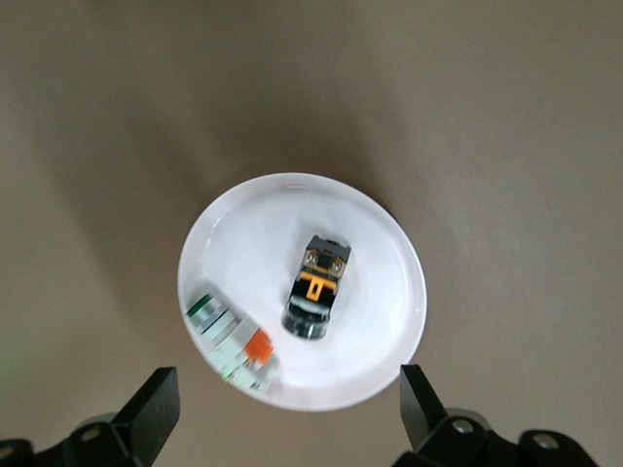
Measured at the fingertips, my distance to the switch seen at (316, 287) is 9 centimetres.
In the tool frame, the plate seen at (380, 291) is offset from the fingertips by 6 centimetres to the right, 1 centimetre up and 11 centimetres forward.
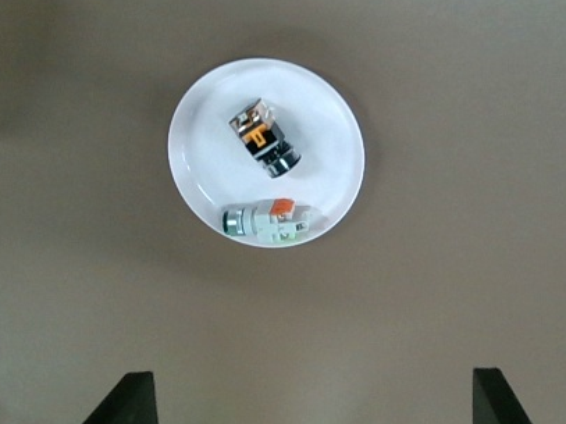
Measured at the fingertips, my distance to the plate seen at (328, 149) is 35 centimetres.
